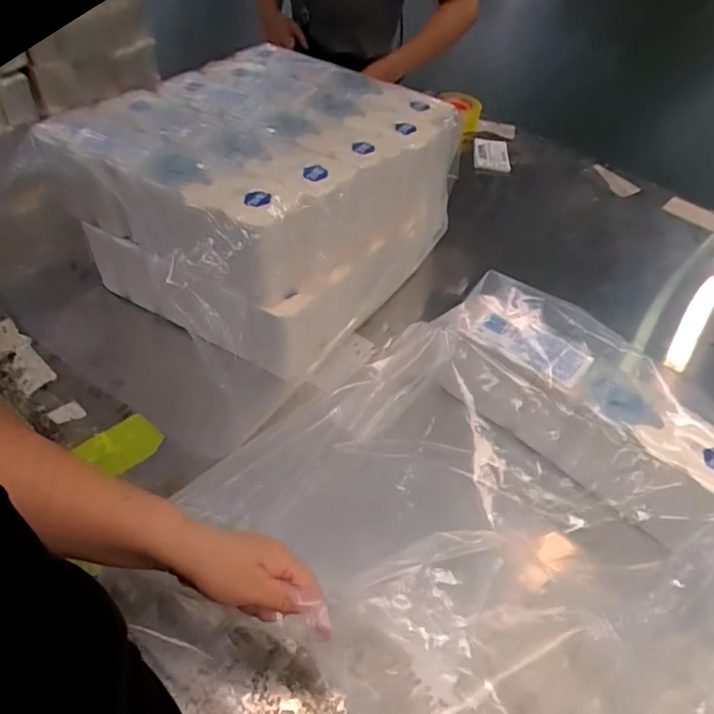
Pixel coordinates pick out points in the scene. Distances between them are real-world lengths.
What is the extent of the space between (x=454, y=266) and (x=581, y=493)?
0.472m

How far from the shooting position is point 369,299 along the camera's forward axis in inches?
35.25

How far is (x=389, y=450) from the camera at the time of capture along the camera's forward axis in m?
0.736

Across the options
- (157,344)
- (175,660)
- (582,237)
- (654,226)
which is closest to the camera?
(175,660)

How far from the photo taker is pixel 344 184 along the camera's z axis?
2.243ft

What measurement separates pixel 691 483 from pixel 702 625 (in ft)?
0.506

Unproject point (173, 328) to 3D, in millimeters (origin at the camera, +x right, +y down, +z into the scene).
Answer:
(-280, -43, 837)

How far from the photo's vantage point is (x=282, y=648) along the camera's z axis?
0.570 metres

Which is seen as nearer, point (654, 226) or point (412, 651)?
point (412, 651)

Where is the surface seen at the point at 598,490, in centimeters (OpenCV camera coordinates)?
(29.3, 16.2, 66.4)

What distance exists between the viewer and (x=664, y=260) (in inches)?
43.28

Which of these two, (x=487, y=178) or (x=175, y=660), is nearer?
(x=175, y=660)

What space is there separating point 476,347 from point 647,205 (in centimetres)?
76.8

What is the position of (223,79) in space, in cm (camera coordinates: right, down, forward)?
(-19.4, -40.2, 79.4)

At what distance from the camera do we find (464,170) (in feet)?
4.057

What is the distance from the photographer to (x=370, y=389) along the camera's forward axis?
701mm

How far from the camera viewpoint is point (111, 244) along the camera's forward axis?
0.777 m

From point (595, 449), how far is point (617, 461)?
2.6 cm

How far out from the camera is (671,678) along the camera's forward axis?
22.93 inches

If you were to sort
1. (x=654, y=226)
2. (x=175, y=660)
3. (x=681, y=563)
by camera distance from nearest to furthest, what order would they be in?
1. (x=175, y=660)
2. (x=681, y=563)
3. (x=654, y=226)

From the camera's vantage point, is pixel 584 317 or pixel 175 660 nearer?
pixel 175 660

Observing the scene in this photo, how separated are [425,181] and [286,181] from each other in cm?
27.2

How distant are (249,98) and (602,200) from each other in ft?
2.797
